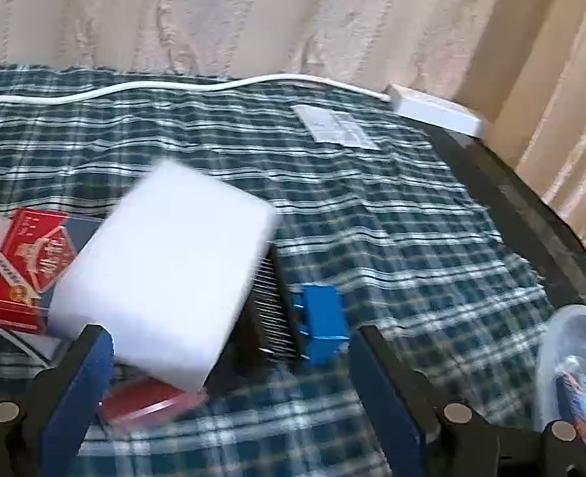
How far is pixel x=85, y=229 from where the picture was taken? Its depth is about 6 in.
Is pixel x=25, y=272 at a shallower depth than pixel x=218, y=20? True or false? true
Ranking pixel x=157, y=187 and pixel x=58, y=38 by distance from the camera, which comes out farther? Pixel x=58, y=38, by depth.
